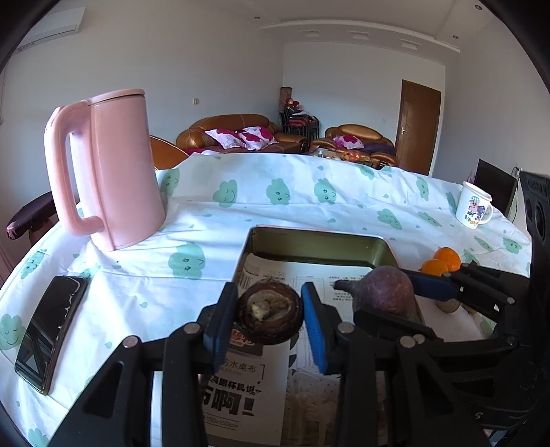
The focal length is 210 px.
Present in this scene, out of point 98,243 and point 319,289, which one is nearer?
point 319,289

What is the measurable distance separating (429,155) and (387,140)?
1077mm

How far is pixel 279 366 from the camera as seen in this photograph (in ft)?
0.446

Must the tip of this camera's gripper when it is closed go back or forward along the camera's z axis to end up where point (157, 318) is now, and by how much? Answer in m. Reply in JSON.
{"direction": "forward", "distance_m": 0.028}

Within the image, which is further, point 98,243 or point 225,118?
point 225,118

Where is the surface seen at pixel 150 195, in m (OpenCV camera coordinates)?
(-0.175, -0.059, 0.271)

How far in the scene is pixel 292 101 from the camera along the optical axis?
371.6 cm

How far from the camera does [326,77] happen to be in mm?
3369

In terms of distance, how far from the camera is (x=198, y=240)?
25.9cm

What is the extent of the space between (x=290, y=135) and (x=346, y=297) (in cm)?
367.9

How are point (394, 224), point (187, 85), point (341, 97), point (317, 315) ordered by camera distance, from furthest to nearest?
point (341, 97) > point (187, 85) > point (394, 224) > point (317, 315)

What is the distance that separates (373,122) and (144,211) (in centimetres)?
446.9

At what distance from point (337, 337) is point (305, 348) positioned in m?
0.091

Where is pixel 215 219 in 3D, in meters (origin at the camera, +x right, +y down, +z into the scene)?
(-0.076, -0.022, 0.290)

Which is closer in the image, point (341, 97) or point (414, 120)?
point (414, 120)

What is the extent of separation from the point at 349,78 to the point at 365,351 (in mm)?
4752

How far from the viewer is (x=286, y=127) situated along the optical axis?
3.818m

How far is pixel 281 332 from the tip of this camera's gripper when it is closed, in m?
0.037

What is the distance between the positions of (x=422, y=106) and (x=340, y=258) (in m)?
4.627

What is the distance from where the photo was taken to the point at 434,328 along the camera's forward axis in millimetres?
151

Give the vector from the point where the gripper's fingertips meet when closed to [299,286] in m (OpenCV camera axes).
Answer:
(0.032, 0.017, 0.078)

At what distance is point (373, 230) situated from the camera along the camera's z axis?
30.7 cm

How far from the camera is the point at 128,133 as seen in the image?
202mm

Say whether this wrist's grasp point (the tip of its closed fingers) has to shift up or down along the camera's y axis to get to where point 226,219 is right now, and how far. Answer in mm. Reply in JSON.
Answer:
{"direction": "up", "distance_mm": 56}

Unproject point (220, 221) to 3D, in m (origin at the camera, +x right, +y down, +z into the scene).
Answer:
(-0.068, -0.019, 0.288)

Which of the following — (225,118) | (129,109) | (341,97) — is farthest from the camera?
(341,97)

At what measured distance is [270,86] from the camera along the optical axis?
3.513 metres
